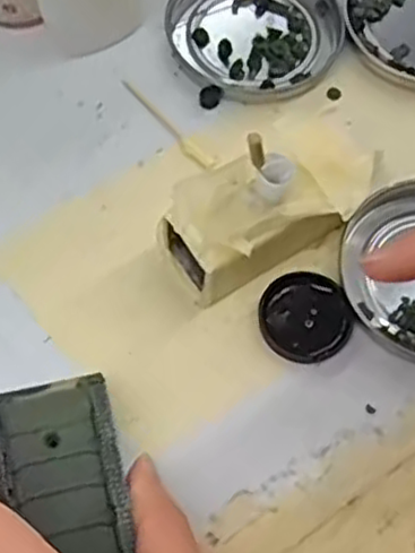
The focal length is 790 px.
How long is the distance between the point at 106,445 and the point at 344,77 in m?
0.200

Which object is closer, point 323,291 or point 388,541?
point 388,541

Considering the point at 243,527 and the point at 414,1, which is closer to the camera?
the point at 243,527

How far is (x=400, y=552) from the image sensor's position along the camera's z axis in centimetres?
27.4

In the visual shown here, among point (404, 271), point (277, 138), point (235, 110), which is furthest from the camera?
point (235, 110)

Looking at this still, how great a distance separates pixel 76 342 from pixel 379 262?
5.34 inches

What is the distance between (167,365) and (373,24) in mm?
196

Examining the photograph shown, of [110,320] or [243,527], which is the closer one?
[243,527]

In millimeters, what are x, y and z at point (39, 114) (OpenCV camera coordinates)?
(-74, -71, 346)

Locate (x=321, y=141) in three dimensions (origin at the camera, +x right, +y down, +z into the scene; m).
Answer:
(0.044, -0.052, 0.304)

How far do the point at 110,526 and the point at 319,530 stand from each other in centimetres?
7.4

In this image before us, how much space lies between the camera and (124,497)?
0.258 meters

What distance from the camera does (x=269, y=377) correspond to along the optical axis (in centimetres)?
29.9

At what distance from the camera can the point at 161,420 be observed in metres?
0.290

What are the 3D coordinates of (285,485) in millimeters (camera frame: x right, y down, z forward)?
(28, 75, 281)

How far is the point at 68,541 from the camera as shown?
10.05 inches

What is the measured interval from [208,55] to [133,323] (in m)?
0.136

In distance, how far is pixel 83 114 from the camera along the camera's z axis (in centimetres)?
34.8

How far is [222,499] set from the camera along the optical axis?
0.913 ft

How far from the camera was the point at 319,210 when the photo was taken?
0.963ft

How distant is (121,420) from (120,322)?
1.52 inches

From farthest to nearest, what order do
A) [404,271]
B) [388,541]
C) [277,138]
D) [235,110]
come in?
[235,110]
[277,138]
[388,541]
[404,271]

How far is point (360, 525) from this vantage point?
0.277 metres
